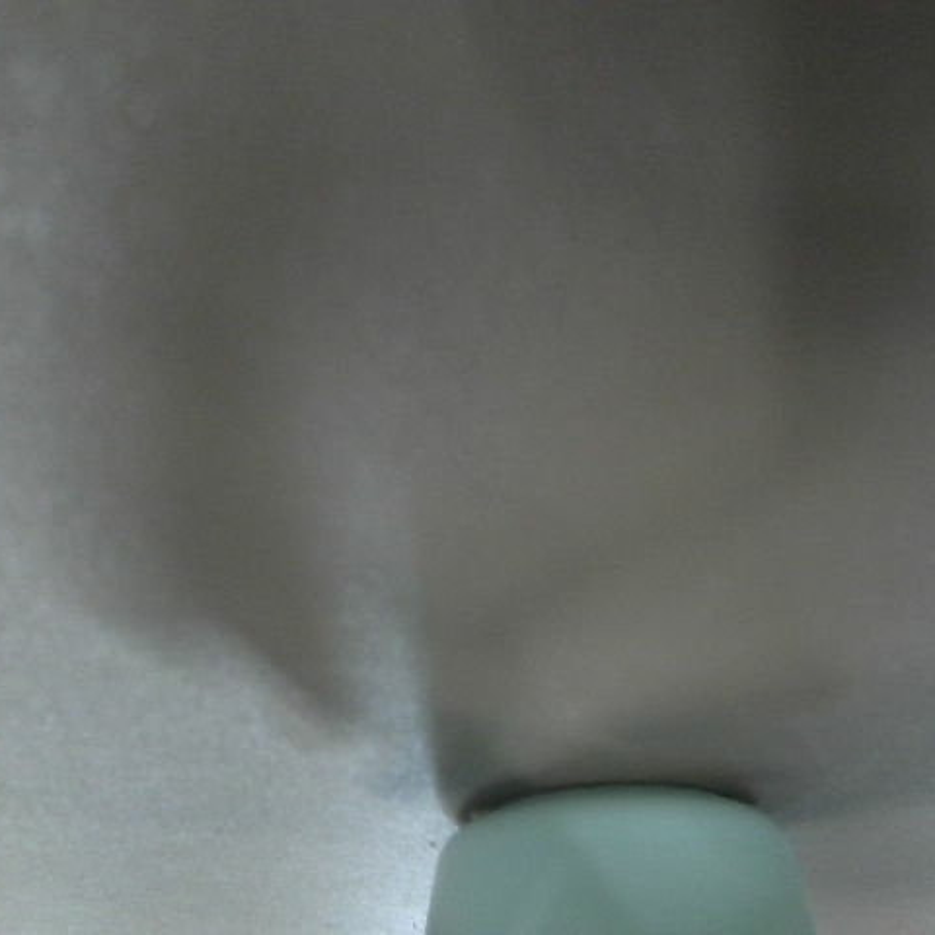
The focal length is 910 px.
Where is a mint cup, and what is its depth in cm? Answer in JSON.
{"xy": [608, 858], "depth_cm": 11.8}
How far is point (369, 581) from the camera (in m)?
0.078
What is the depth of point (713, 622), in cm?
8.7
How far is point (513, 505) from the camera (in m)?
0.069
